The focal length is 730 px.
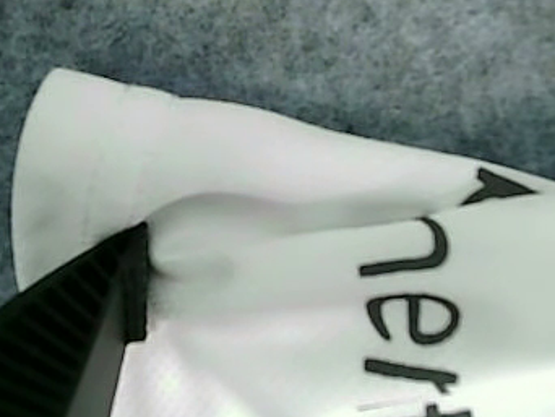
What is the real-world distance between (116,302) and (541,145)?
0.227 feet

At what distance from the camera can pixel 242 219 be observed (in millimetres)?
119

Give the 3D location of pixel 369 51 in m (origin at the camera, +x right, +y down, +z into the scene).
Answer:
(0.014, -0.024, 0.112)

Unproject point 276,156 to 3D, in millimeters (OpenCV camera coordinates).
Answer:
(0, -8, 116)

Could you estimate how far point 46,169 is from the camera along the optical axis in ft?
0.389

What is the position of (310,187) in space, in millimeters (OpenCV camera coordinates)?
(5, -3, 118)

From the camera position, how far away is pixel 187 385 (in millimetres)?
122

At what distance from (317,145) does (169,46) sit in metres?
0.028

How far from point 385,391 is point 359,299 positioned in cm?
1.4

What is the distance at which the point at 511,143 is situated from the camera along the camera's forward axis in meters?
0.119

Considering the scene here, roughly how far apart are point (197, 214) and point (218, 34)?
29 mm

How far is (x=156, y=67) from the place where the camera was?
11.1cm

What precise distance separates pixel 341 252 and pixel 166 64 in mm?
40

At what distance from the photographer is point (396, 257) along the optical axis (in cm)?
11.9

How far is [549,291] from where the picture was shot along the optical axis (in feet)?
0.386

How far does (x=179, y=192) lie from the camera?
0.118 metres

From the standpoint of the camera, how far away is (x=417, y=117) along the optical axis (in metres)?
0.116
